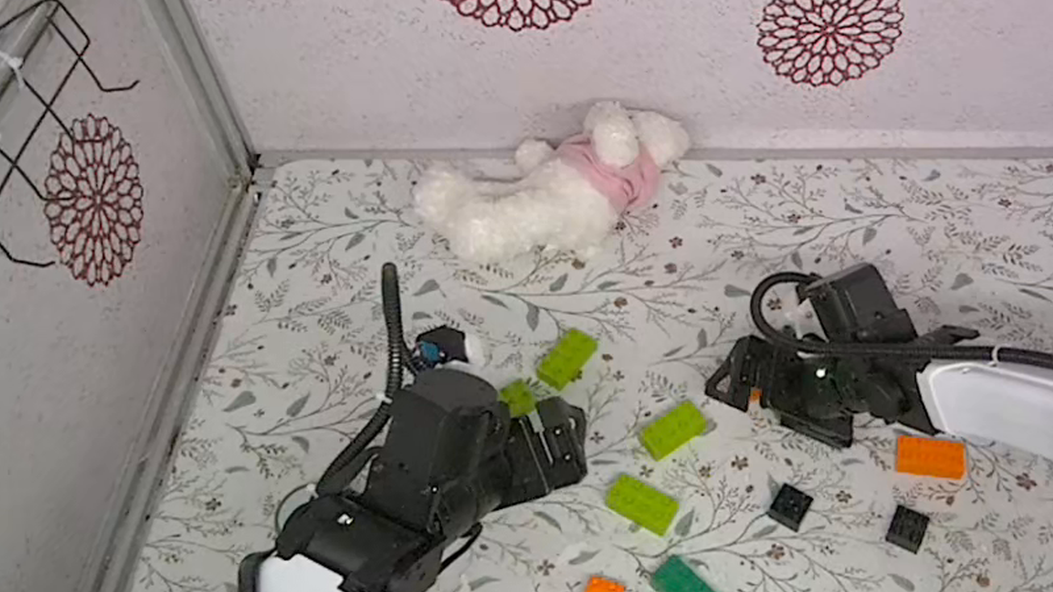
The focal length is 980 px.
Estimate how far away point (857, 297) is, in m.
0.781
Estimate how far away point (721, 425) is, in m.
0.991
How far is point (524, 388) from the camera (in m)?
1.018
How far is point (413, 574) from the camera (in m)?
0.598
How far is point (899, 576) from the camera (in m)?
0.898
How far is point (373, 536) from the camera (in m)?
0.595
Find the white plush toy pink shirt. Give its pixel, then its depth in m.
(567, 199), 1.071 m
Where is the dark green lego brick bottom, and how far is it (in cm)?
(673, 579), 87.9 cm
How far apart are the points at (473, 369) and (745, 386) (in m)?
0.252
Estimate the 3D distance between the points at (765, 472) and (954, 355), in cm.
31.7
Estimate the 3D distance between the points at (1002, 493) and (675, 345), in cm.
36.0
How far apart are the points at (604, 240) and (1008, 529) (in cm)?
52.1
